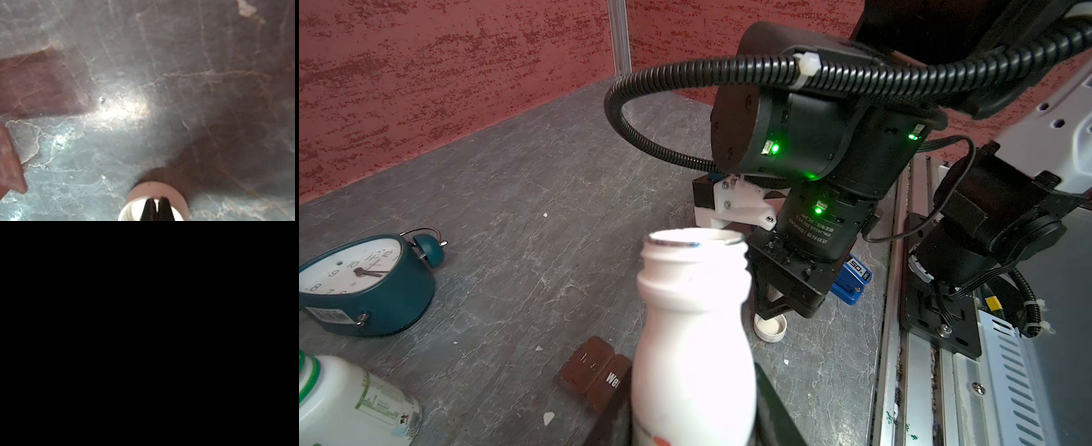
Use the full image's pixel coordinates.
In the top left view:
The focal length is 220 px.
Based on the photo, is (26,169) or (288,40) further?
(26,169)

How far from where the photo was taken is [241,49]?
7.4cm

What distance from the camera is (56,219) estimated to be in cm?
14.2

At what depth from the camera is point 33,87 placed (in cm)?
10.2

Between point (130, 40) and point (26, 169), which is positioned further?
point (26, 169)

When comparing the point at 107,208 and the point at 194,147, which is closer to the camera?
the point at 194,147

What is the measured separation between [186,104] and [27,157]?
9.1cm

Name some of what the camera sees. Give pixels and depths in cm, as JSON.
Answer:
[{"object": "white plastic cap", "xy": [178, 202], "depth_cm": 10.6}]

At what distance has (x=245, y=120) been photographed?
0.09 meters

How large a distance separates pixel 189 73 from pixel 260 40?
0.086 ft

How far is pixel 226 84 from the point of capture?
8.1 centimetres

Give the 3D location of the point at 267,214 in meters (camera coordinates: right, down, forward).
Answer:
(0.054, 0.043, 0.103)

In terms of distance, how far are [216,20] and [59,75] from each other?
6.7cm

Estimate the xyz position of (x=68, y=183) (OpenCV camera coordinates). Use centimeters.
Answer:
(-4.2, 3.6, 12.5)

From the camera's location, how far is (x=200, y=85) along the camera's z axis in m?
0.08

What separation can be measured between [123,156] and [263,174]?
61 mm

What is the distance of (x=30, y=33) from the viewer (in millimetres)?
90

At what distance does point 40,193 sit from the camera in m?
0.13
